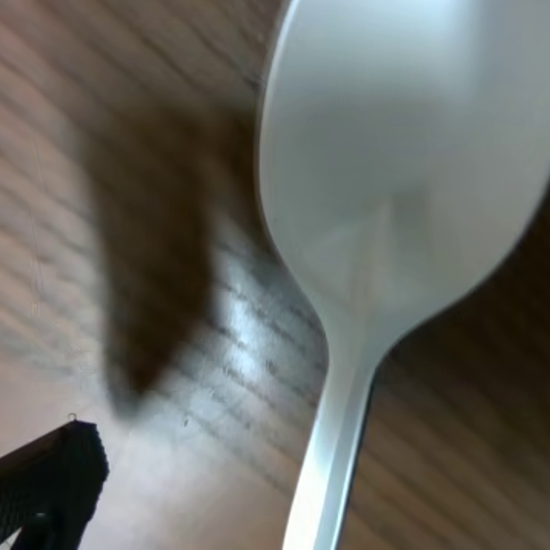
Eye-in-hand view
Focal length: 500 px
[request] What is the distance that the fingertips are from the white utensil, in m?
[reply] 0.066 m
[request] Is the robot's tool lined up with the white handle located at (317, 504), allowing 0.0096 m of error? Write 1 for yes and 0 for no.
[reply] 0
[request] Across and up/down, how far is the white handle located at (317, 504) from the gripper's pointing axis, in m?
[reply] left 0.002 m and down 0.021 m
